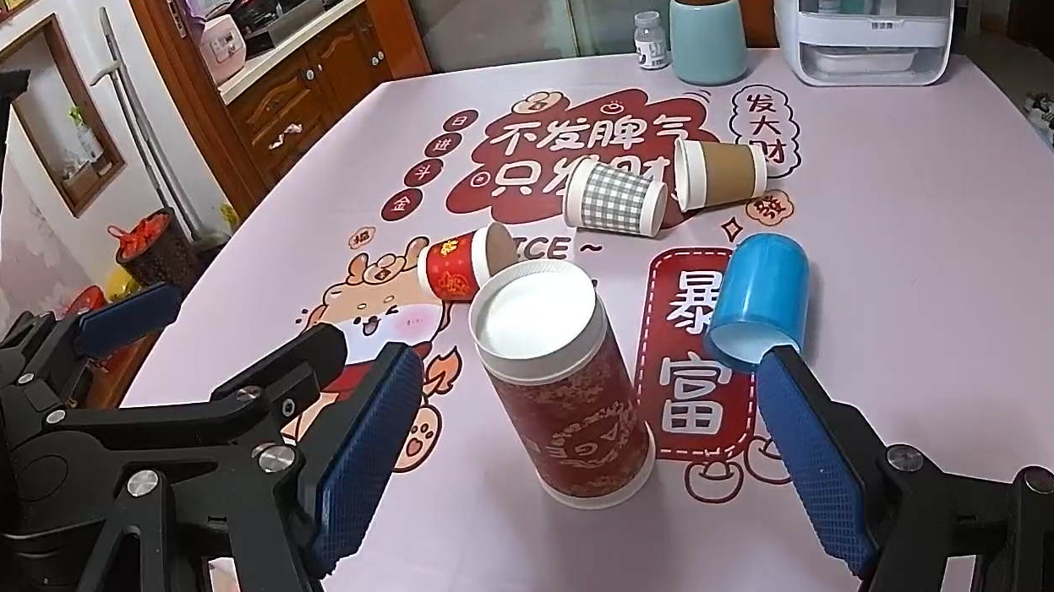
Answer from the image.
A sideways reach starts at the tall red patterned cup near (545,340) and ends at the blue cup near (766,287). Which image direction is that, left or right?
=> Right
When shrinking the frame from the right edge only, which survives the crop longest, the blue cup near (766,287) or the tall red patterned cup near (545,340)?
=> The tall red patterned cup
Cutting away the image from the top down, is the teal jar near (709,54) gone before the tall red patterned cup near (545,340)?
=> Yes
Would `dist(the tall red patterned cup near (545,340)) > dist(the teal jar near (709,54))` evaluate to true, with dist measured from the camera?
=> No
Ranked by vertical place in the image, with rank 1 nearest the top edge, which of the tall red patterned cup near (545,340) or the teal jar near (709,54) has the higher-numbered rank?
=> The tall red patterned cup
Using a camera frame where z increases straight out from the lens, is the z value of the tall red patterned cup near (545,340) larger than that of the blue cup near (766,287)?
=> No
